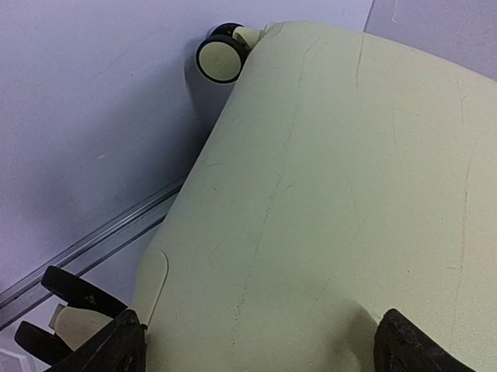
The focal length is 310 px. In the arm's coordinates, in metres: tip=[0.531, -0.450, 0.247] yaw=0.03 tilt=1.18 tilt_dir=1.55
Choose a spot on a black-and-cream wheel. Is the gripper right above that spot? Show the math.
Black-and-cream wheel: at (218, 55)
Spot straight below the gripper: (258, 335)
Offset right in the image ≈ -0.039 m
Offset up in the image ≈ 0.254 m
Image right, in the arm's axes = (cos(yaw), sin(yaw)) = (cos(0.03), sin(0.03)) = (1.000, 0.030)
Image up, in the arm's axes = (-sin(yaw), cos(yaw)) = (-0.030, 1.000)
Move = offset right · image right + offset up · image up = -0.039 · (1.000, 0.030) + 0.254 · (-0.030, 1.000) = (-0.047, 0.253) m
Goal = tip + move = (0.531, -0.450) + (-0.047, 0.253) = (0.484, -0.197) m
Distance to move = √((-0.047)² + 0.253²) = 0.257 m
Lined up (within 0.02 m)? 0.257 ≥ 0.02, so no
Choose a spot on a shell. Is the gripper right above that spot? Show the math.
Shell: at (361, 195)
Spot straight below the gripper: (258, 335)
Offset right in the image ≈ 0.046 m
Offset up in the image ≈ 0.062 m
Image right, in the arm's axes = (cos(yaw), sin(yaw)) = (cos(0.03), sin(0.03)) = (1.000, 0.030)
Image up, in the arm's axes = (-sin(yaw), cos(yaw)) = (-0.030, 1.000)
Move = offset right · image right + offset up · image up = 0.046 · (1.000, 0.030) + 0.062 · (-0.030, 1.000) = (0.044, 0.063) m
Goal = tip + move = (0.531, -0.450) + (0.044, 0.063) = (0.575, -0.387) m
Distance to move = √(0.044² + 0.063²) = 0.077 m
Lined up (within 0.02 m)? 0.077 ≥ 0.02, so no
